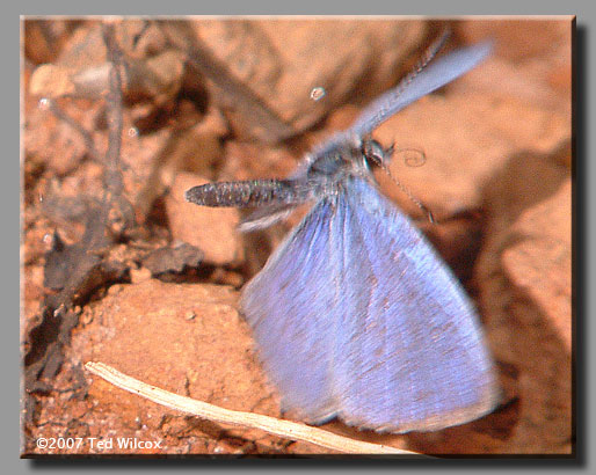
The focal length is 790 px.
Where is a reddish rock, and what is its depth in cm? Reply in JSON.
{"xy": [174, 357], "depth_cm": 3.7}
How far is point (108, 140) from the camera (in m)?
0.04
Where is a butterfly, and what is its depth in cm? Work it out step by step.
Pixel: (363, 286)
Opposite edges: (339, 133), (387, 429)
Size in pixels = sqrt((387 - 339)^2 + (429 - 133)^2) = 300 px
Real size: about 1.3 cm
Distance from the camera = focal length * real size / size in pixels = 790 * 1.3 / 300 = 3.4 cm
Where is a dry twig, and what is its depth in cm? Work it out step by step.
Pixel: (242, 417)
Opposite edges: (85, 366), (419, 454)
Size in pixels = sqrt((419 - 85)^2 + (454 - 366)^2) = 345 px
Real size: about 1.6 cm
Distance from the camera = focal length * real size / size in pixels = 790 * 1.6 / 345 = 3.7 cm
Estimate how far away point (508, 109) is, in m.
0.04
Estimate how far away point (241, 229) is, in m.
0.04
